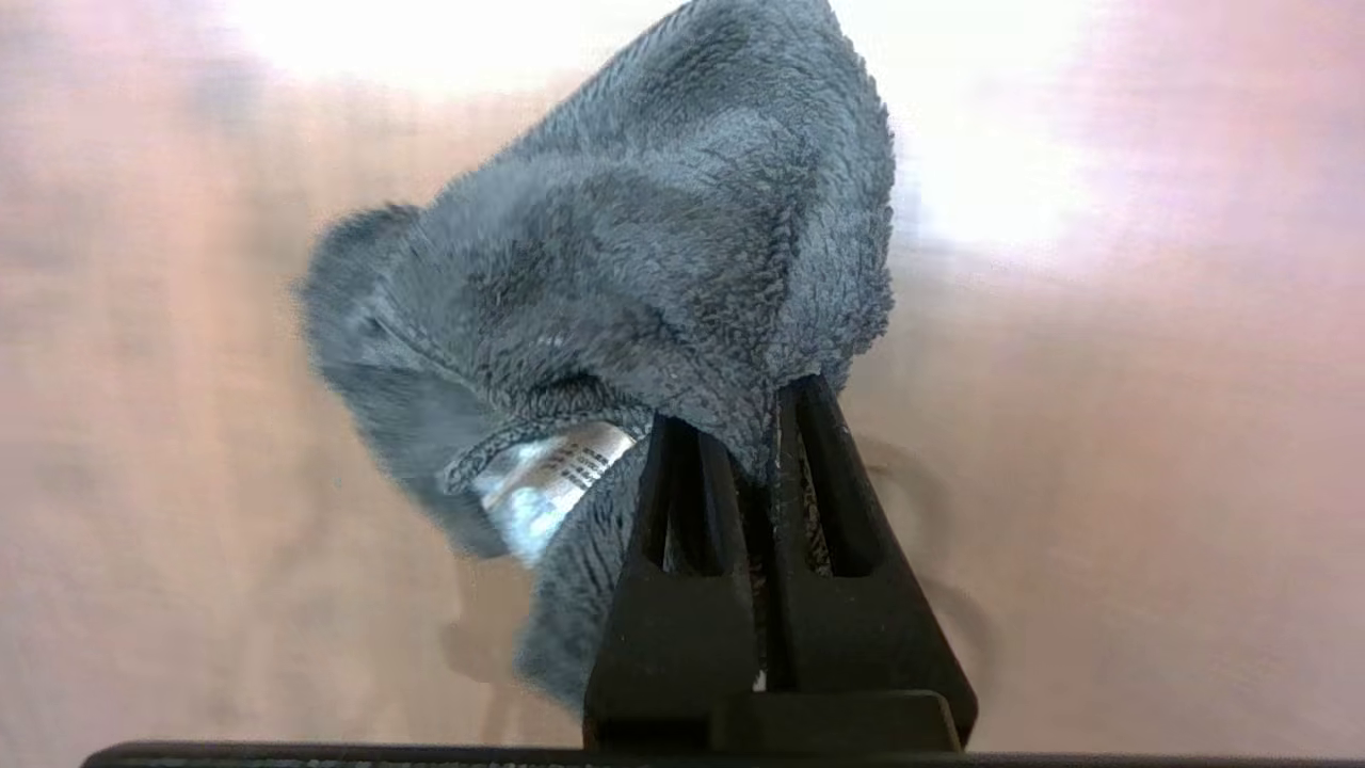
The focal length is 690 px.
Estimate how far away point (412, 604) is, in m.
0.166
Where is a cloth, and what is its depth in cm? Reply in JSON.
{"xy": [641, 266], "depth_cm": 11.1}
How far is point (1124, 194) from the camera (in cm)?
12.1
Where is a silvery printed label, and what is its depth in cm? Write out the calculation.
Position in the image: (549, 481)
Opposite edges: (516, 448), (579, 501)
Span in the image = sqrt((579 - 516)^2 + (501 - 448)^2) = 82 px
True span ≈ 1.5 cm
Distance = focal length * true span / span in the image = 690 * 1.5 / 82 = 12.6 cm
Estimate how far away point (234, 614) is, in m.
0.172
